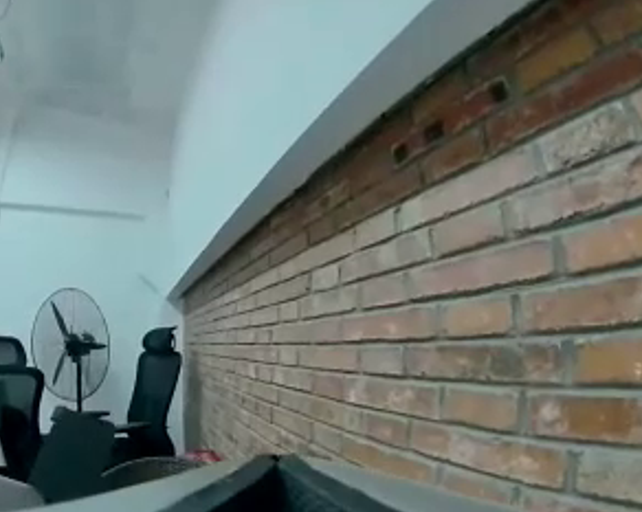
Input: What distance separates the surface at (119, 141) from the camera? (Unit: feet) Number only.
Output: 9
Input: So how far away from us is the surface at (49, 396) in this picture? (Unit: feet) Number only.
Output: 6
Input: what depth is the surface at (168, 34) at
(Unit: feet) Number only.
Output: 6
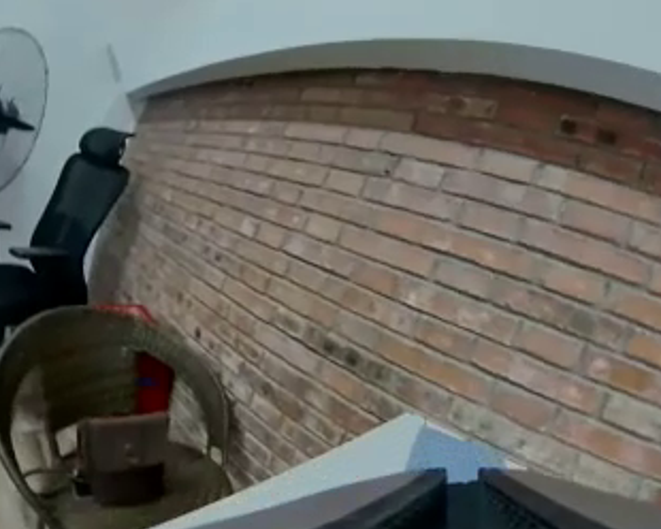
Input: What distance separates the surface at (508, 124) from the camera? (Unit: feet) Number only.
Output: 2
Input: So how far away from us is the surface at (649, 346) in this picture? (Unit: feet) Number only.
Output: 1
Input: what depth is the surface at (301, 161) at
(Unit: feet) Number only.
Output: 3
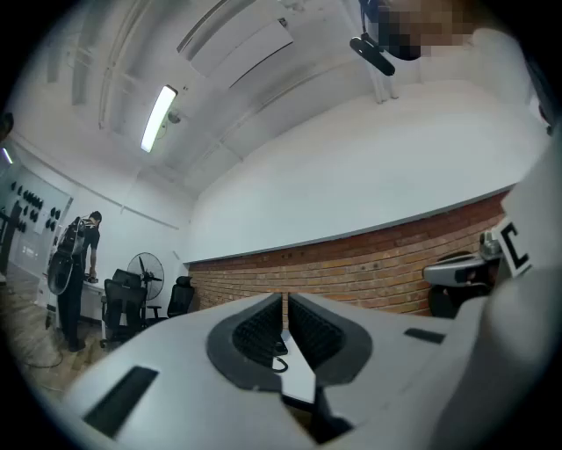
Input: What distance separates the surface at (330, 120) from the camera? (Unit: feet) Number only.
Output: 4
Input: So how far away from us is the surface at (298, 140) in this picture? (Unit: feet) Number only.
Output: 5
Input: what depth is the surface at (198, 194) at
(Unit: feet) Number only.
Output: 10
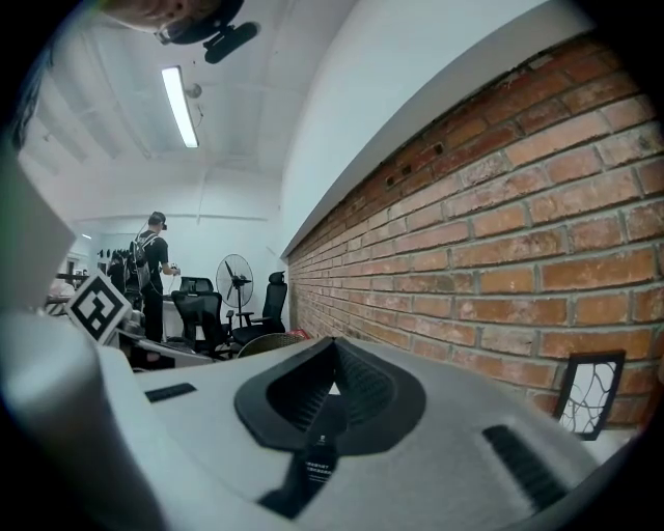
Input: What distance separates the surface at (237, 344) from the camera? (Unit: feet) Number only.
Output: 6
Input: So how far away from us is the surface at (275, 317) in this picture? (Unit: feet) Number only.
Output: 6
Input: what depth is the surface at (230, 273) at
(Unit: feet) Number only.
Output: 7
